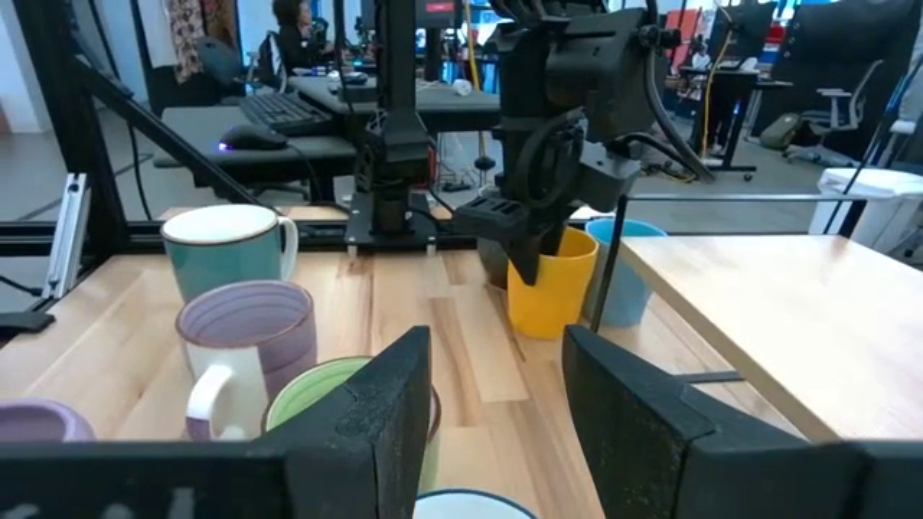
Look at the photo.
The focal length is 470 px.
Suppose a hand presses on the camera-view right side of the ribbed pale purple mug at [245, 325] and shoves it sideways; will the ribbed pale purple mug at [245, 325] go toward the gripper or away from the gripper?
away from the gripper
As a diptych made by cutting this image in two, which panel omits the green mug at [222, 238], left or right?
right
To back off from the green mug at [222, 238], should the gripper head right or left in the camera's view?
right
